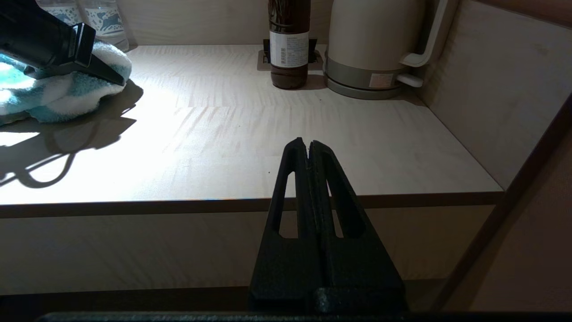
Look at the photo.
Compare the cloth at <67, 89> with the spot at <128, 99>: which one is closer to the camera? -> cloth at <67, 89>
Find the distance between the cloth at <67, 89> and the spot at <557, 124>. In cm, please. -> 53.9
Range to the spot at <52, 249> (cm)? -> 31.3
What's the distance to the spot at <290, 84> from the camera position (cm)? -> 48.1
